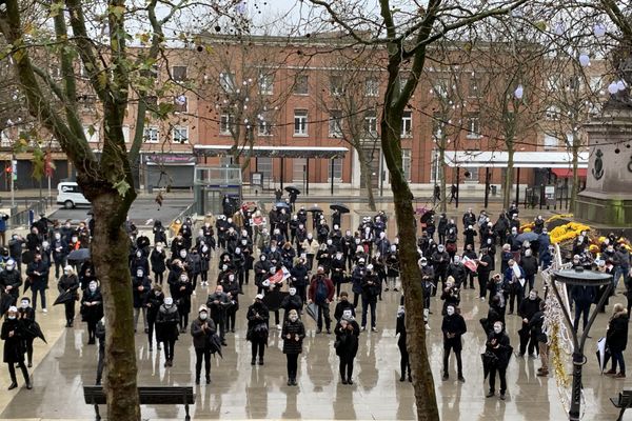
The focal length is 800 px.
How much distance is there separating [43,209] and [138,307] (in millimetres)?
28399

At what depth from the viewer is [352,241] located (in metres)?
25.8

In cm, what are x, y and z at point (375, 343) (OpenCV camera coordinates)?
(132, 295, 1773)

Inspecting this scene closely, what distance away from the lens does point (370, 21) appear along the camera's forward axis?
9.32 meters

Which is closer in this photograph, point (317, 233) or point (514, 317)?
point (514, 317)

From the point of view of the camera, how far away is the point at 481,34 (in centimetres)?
1375

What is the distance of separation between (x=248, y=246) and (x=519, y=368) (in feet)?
34.2

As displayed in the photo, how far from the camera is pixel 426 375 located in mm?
9609

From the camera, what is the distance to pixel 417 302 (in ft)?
31.7

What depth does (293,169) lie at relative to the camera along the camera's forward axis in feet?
199

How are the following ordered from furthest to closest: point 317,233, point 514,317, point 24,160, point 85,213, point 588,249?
point 24,160, point 85,213, point 317,233, point 588,249, point 514,317

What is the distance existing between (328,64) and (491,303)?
3393cm

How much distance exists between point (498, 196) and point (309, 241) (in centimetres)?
3277

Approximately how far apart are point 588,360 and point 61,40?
42.6 feet

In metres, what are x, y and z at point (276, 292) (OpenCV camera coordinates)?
(-0.89, 1.85, 18.16)

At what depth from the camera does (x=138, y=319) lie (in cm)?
1919

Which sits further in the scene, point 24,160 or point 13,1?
point 24,160

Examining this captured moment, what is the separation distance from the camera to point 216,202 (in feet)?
129

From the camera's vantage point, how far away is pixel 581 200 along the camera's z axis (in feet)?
106

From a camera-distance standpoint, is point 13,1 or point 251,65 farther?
point 251,65

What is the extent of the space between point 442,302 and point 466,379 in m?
6.74

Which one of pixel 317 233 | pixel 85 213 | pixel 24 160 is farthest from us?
pixel 24 160

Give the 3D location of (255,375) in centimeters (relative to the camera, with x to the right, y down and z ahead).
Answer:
(-116, 316, 1538)
